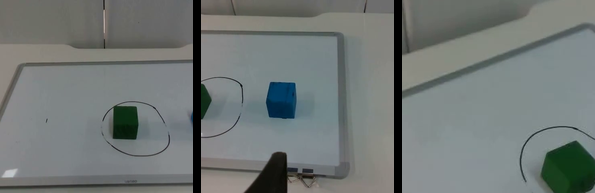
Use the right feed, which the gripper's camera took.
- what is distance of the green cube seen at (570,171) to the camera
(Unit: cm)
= 50.1
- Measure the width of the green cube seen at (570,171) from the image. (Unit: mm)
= 68
